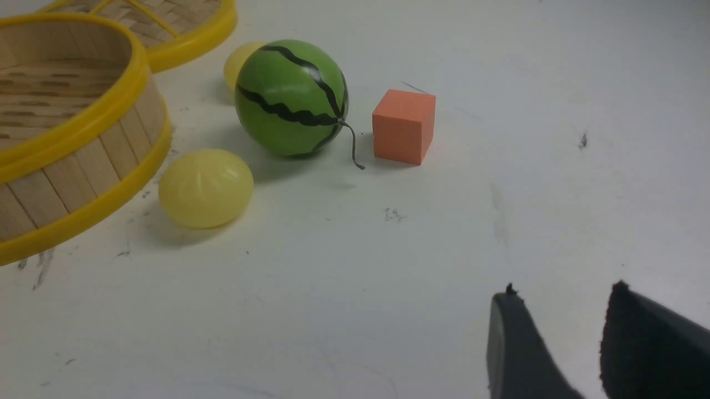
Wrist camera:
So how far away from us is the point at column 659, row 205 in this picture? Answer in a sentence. It's roughly 30.3 centimetres from the lens.
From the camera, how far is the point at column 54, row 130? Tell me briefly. 29.2 centimetres or so.
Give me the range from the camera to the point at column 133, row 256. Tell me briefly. 30.7 centimetres, roughly.
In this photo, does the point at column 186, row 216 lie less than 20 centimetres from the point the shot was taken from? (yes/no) no
